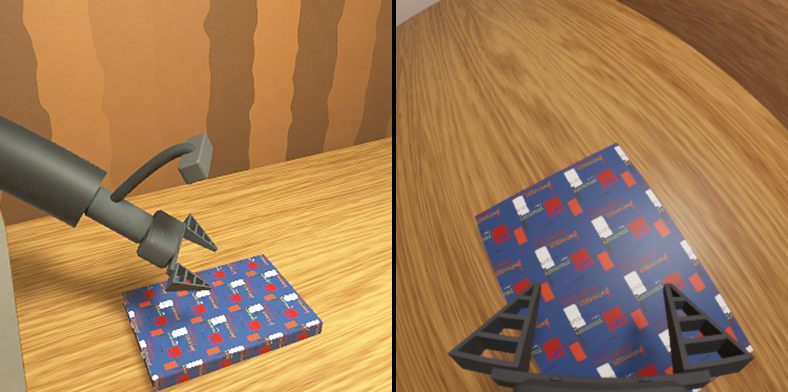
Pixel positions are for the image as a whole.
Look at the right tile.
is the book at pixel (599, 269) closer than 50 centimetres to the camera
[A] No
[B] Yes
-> B
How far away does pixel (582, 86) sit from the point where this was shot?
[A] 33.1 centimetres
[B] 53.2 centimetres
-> A
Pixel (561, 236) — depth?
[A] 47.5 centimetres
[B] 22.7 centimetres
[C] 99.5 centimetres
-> B
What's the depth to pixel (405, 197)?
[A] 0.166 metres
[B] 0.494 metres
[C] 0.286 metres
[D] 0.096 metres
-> C
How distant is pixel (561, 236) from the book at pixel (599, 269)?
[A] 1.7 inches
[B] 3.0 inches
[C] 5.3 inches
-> A
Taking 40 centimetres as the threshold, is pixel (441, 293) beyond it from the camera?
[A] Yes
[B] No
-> B
